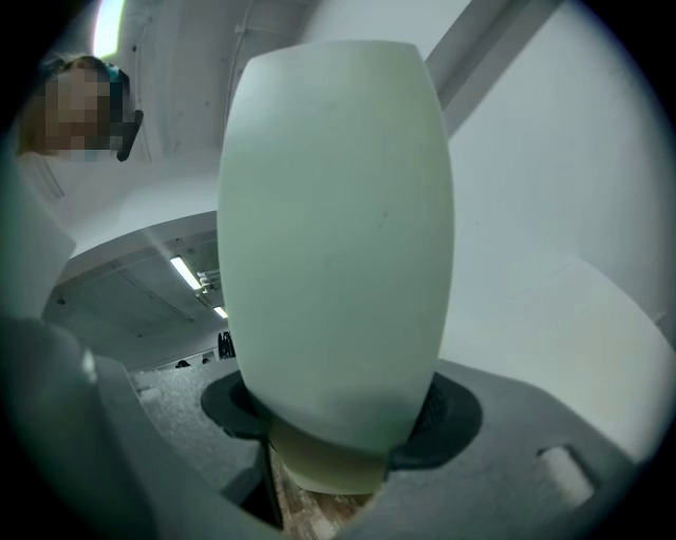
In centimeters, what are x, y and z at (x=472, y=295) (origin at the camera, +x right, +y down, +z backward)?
(53.7, 9.9, -52.7)

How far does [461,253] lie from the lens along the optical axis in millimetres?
532

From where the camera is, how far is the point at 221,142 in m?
1.385

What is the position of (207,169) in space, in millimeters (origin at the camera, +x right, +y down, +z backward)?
(-1357, -1055, -1197)

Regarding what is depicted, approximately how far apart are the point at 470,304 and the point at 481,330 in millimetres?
129

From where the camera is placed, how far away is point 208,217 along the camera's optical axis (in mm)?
1086

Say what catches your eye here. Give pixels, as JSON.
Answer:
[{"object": "folder", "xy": [332, 232]}]

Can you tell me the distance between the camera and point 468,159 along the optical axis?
0.399 metres

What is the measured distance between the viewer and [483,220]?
0.434 m

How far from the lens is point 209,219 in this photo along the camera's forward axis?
110.6cm

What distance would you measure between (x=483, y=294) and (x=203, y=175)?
7.416 ft

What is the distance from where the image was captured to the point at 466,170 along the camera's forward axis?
16.54 inches

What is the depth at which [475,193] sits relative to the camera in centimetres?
42.5

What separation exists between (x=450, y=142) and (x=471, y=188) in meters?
0.191

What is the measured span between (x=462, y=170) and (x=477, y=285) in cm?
43.5
